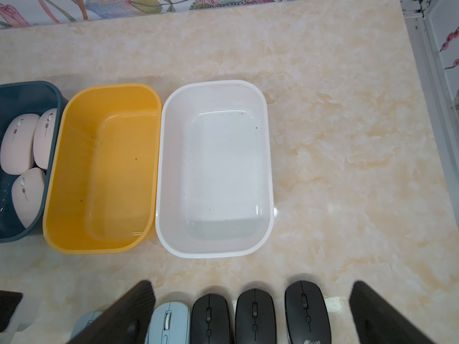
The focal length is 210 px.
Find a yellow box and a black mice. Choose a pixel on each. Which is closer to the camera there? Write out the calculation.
Yellow box: at (101, 197), depth ≈ 36.2 cm
Black mice: at (255, 308), depth ≈ 29.1 cm
Comparison: 29.1 < 36.2
Closer to the camera: black mice
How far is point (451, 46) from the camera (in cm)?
41.4
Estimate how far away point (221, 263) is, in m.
0.33
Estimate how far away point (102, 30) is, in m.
0.45
